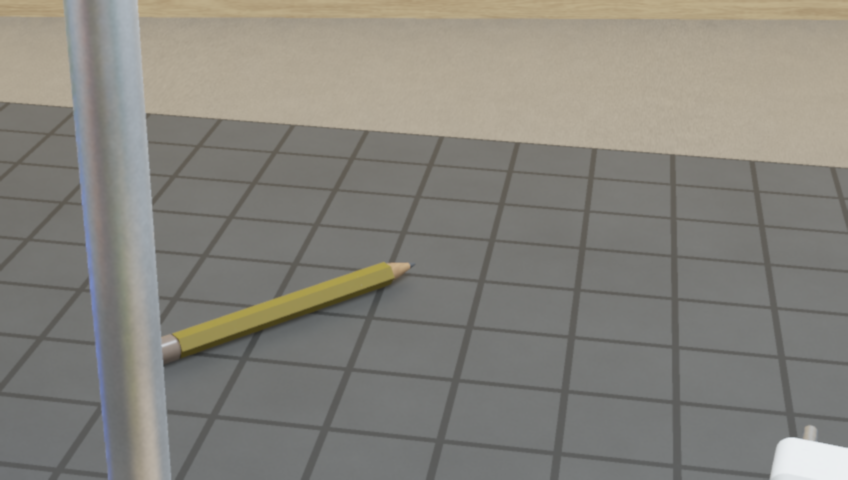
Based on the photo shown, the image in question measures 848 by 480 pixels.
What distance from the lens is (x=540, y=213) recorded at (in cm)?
56.3

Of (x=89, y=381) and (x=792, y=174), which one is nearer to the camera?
(x=89, y=381)

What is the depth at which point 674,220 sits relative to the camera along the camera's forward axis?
0.559m

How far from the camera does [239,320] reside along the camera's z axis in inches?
18.18

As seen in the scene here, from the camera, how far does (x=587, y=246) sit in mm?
536

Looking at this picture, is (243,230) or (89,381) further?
(243,230)

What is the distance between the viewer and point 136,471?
0.943 feet

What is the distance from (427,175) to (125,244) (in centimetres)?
33.7

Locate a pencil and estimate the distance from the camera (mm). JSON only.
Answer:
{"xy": [279, 310], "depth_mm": 471}

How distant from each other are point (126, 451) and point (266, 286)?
21.7cm

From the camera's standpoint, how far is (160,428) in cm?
28.7

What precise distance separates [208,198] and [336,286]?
0.353ft

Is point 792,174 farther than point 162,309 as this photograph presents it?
Yes

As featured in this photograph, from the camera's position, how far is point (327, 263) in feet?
1.699

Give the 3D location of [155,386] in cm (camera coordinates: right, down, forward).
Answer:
(-5.5, 3.0, 28.2)

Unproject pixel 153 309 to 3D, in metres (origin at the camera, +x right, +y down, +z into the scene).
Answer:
(-0.054, 0.014, 0.275)

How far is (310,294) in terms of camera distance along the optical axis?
1.570ft

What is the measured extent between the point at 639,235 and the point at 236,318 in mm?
173
